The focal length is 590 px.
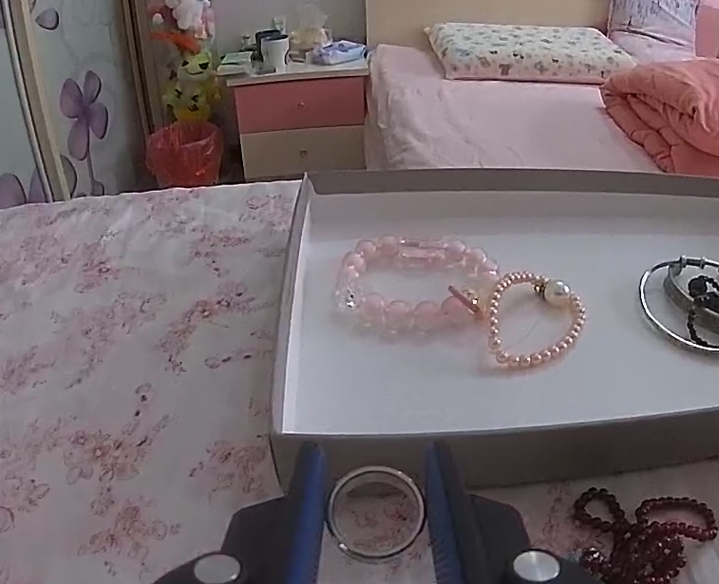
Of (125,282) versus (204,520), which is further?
(125,282)

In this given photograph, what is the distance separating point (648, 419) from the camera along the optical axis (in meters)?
0.177

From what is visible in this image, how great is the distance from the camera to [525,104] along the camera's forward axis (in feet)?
4.917

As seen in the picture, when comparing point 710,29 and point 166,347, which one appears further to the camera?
point 710,29

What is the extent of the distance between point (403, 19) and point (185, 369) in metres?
2.000

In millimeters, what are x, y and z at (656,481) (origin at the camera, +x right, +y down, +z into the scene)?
(113, 72, 194)

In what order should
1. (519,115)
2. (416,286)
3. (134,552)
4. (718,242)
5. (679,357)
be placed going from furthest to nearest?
(519,115) > (718,242) > (416,286) > (679,357) > (134,552)

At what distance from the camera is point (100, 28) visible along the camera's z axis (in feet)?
5.446

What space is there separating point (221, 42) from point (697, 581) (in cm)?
225.1

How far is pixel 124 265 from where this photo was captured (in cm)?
33.6

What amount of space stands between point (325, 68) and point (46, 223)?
1.583 m

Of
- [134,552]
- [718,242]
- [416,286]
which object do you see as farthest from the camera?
[718,242]

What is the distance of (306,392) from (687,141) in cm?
118.9

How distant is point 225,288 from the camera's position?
31.0 cm

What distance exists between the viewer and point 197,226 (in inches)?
14.66

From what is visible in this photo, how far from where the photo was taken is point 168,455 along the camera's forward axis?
0.711 feet

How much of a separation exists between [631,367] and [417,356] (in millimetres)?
99

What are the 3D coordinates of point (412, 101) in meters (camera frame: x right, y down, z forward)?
(0.140, -0.514, 1.509)

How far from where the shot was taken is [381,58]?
1881 mm

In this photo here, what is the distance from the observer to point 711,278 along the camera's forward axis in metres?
0.286

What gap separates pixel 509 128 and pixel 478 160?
22.5cm

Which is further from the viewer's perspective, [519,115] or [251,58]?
[251,58]

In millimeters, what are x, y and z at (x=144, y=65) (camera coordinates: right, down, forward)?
(-839, -886, 2054)
